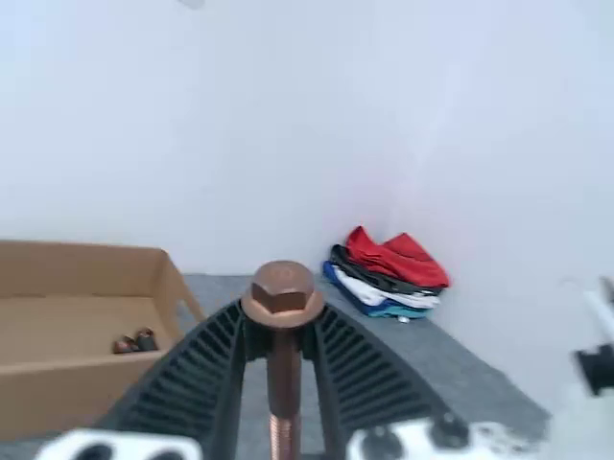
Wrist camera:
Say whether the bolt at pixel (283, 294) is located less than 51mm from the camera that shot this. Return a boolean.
False
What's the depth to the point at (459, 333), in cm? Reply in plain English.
The point at (459, 333) lies at roughly 76.3cm from the camera.
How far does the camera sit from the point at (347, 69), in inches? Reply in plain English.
The point at (347, 69) lies at roughly 25.2in from the camera.
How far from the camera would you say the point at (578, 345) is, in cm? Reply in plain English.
The distance between the lens and the point at (578, 345) is 61.6cm.
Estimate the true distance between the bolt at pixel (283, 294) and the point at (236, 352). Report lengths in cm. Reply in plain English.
The 3D distance between the bolt at pixel (283, 294) and the point at (236, 352) comes to 1.8cm.
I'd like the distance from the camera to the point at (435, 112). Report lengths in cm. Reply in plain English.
Measured from the camera, the point at (435, 112) is 80.5cm away.
